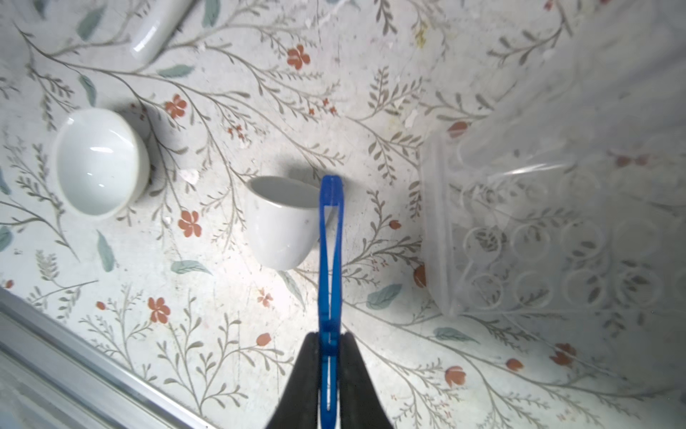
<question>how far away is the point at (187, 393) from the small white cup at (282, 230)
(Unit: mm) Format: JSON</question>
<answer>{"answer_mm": 149}</answer>
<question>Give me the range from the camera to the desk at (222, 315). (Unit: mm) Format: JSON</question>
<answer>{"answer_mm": 162}</answer>
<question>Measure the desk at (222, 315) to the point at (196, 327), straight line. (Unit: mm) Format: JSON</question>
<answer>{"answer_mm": 22}</answer>
